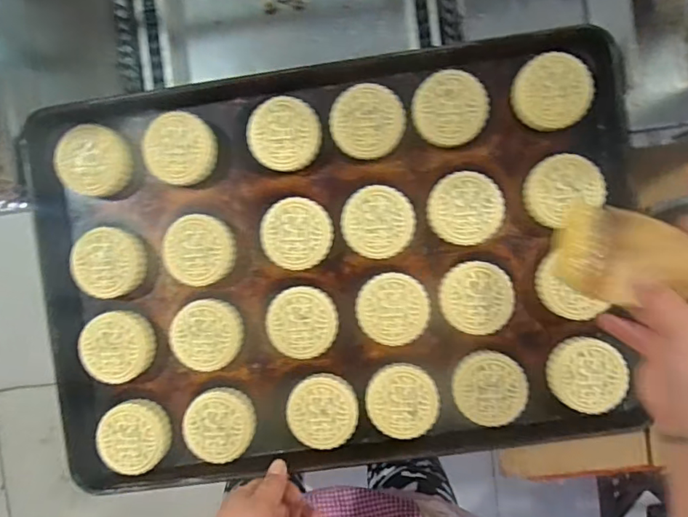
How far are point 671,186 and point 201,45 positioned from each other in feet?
1.994

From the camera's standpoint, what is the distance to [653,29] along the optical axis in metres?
0.552

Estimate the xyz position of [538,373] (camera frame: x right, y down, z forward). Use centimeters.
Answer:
(20.1, 11.8, 52.5)

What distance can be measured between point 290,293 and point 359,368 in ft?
0.358

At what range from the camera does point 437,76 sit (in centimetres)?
50.7

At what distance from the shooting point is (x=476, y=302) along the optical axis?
50.4 centimetres

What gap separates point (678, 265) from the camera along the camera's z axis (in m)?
0.375

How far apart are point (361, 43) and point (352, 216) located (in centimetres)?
19.6

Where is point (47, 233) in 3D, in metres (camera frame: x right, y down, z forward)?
(-0.309, -0.026, 0.531)

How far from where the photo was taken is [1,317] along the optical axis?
4.219 feet

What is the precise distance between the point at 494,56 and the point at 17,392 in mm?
1341

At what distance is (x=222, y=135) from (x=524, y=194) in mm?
321

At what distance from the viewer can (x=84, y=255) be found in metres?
0.519

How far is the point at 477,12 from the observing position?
55.5cm

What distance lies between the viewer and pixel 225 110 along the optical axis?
0.540 m

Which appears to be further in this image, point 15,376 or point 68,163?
point 15,376

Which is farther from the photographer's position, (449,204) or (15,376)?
(15,376)

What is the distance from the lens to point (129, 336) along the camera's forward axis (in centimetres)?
51.9

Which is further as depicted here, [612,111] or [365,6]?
[365,6]

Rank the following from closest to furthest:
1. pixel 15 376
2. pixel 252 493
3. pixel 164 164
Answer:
pixel 252 493, pixel 164 164, pixel 15 376

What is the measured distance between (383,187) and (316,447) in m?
0.270

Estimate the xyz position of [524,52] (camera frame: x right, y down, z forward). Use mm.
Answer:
(181, -206, 509)

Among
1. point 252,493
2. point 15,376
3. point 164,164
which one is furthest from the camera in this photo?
point 15,376
